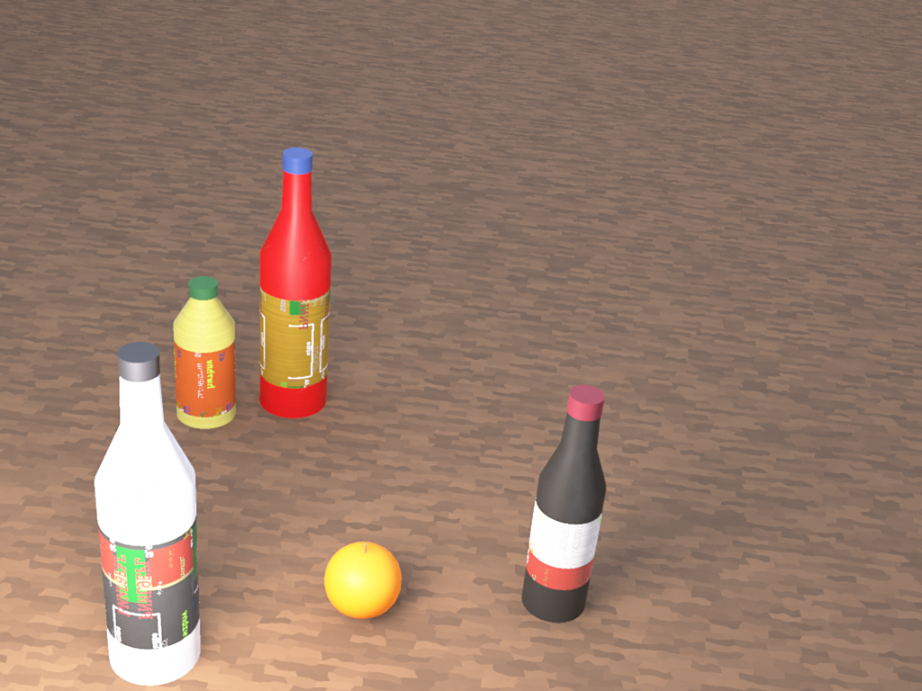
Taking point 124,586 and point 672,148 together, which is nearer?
point 124,586

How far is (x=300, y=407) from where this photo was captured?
136.8 cm

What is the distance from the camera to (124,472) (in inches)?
36.39

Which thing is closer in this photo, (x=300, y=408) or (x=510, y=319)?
(x=300, y=408)

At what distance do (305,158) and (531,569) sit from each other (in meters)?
0.47

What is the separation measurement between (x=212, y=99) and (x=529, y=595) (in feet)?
4.53

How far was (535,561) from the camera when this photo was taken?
1.11 m

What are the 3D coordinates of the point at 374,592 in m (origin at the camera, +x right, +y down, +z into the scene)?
(-0.076, 0.216, 1.075)

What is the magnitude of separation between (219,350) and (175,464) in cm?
37.1

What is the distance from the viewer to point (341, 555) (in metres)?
1.09

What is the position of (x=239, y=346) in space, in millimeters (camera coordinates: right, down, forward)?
(-269, 2, 1494)

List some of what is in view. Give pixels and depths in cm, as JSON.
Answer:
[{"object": "bottle", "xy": [204, 358], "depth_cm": 129.6}]

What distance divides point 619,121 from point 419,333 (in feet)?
3.01

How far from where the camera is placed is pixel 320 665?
105.7 cm

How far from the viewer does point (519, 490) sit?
1294 mm

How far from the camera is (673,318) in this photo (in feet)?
5.41

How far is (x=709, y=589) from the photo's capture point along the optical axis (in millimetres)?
1184

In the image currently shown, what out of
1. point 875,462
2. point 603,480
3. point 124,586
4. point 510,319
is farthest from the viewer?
point 510,319
